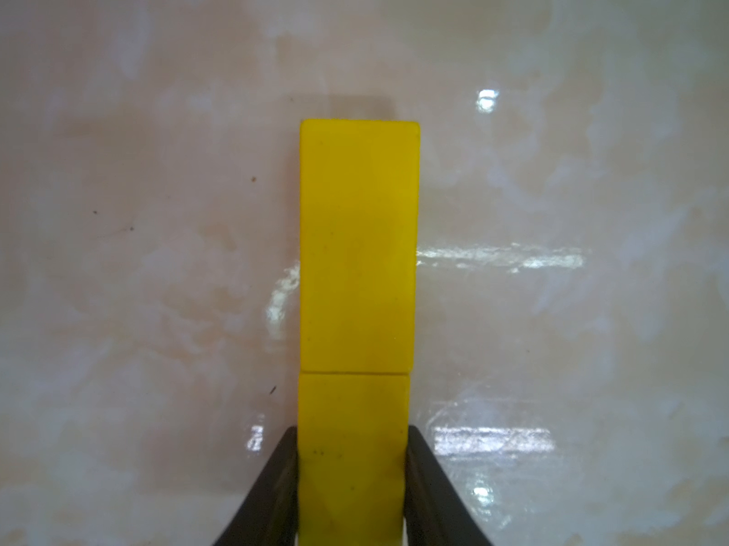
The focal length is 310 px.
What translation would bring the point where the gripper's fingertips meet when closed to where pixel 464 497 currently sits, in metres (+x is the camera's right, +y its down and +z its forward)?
(0.036, 0.020, 0.007)

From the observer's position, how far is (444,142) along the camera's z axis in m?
0.09

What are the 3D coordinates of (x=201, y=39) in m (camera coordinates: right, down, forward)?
(-0.047, -0.062, 0.084)

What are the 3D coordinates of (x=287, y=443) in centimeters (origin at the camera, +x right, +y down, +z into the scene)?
(-2.1, 4.4, 8.4)

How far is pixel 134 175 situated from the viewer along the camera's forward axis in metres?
0.09

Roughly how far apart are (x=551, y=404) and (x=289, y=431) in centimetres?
8.2

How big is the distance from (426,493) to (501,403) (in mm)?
43

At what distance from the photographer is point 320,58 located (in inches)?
3.40

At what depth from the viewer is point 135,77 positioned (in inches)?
3.33

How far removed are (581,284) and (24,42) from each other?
0.18 metres

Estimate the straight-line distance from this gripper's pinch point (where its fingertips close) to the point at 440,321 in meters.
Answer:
0.04

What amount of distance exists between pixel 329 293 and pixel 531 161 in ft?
0.23

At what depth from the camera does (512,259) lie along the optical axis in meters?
0.10

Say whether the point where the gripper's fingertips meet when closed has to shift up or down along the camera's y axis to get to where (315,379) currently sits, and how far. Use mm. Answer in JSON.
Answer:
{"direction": "up", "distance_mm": 23}

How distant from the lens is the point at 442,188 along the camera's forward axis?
0.301ft

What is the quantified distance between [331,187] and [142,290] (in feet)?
0.22

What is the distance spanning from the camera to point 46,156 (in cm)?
8.6

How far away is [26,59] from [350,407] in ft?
0.42

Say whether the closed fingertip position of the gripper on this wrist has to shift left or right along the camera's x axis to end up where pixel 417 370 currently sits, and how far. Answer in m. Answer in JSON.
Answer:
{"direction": "right", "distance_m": 0.020}

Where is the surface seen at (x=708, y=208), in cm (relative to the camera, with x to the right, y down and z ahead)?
(10.3, -1.8, 9.5)

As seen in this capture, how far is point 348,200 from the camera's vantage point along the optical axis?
7.4cm

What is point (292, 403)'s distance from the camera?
0.315 ft
